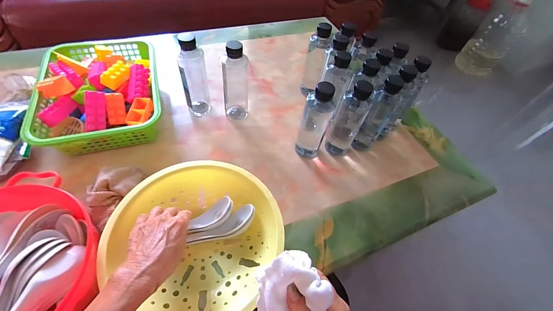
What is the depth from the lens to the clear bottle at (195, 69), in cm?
52.8
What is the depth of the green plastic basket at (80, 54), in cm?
52.9
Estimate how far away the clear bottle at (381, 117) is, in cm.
50.8
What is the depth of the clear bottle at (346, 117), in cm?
48.9
